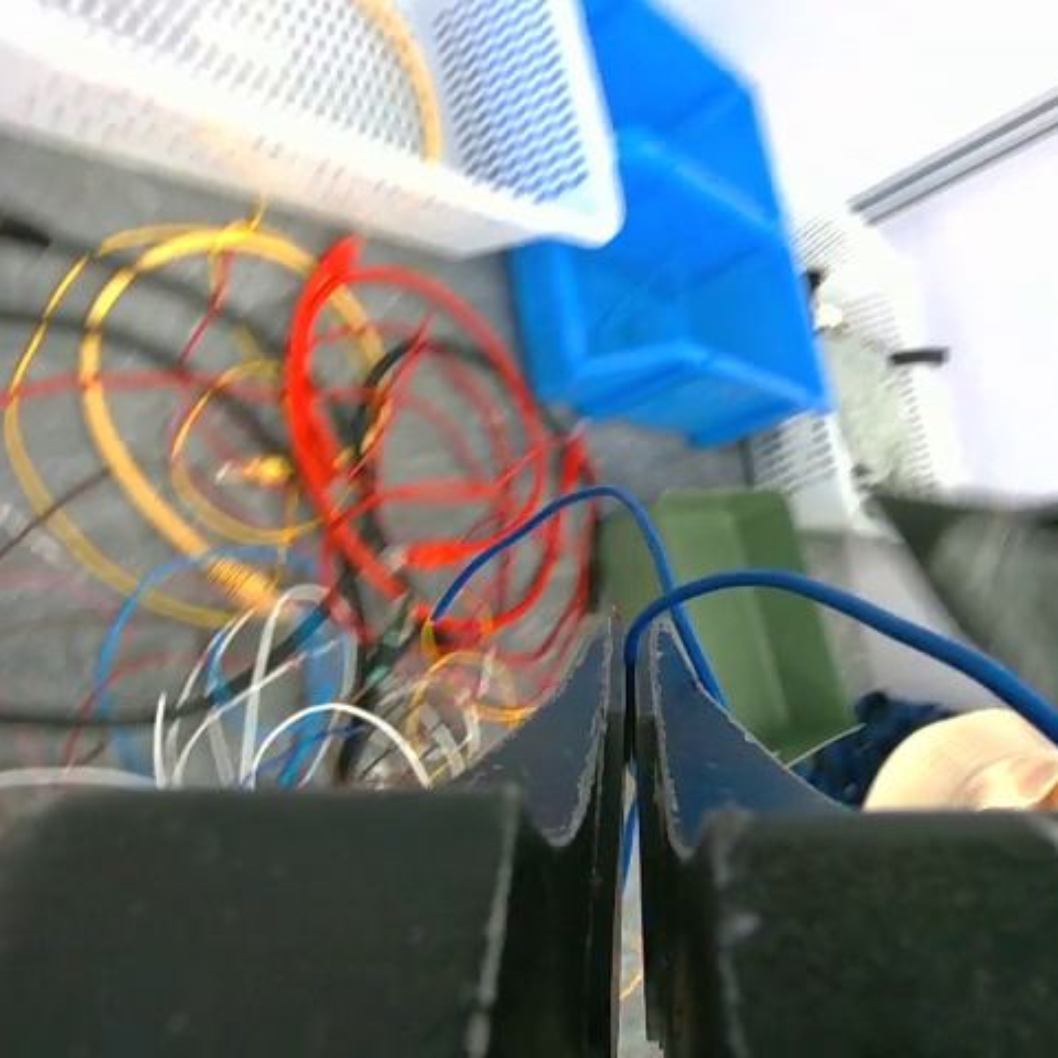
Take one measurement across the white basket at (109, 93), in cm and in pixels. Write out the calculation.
Real size ≈ 30.8 cm
Opposite edges: (9, 126), (607, 126)
Apparent size = 607 − 9 = 598 px
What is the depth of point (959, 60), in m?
0.765
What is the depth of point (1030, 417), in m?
0.839
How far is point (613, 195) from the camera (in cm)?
52.3
